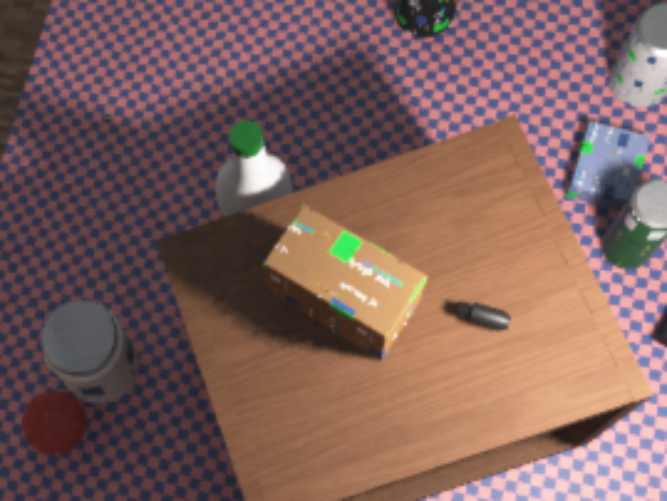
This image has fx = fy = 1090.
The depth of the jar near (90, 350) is 1101 millimetres.
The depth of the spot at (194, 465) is 1196 millimetres.
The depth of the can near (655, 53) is 1237 millimetres.
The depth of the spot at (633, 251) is 1225 millimetres.
